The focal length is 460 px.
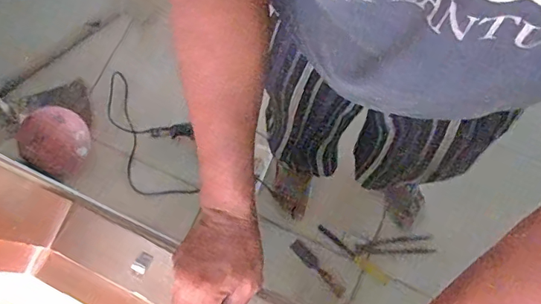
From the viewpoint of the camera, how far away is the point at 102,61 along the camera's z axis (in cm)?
153.0

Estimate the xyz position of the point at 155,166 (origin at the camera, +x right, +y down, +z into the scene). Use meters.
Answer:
(-0.365, 0.047, 1.444)

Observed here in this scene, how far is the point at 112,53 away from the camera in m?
1.53

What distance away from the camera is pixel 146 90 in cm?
148.5

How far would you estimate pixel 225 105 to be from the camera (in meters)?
0.45

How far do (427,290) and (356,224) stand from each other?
0.26 metres

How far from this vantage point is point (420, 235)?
1355mm

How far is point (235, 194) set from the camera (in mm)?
457

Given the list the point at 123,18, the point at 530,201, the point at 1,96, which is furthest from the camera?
the point at 123,18

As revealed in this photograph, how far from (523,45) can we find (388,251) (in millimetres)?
1142

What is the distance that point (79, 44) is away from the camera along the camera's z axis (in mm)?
1597

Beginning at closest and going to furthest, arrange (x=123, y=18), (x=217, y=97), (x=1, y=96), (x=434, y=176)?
(x=217, y=97) → (x=434, y=176) → (x=1, y=96) → (x=123, y=18)

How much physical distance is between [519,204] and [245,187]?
1.07 m

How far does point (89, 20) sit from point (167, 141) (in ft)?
1.84

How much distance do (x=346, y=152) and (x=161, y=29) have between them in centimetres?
75.3

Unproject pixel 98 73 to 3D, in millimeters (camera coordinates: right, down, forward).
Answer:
(-572, -259, 1509)

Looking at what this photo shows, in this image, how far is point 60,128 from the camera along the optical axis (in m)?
1.29

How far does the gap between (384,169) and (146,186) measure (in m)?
0.77

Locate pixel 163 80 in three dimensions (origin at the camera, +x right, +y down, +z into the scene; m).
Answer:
(-0.353, -0.235, 1.505)

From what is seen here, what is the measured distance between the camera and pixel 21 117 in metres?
1.48

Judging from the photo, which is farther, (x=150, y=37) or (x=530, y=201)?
(x=150, y=37)

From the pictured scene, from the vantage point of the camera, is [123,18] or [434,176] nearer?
[434,176]
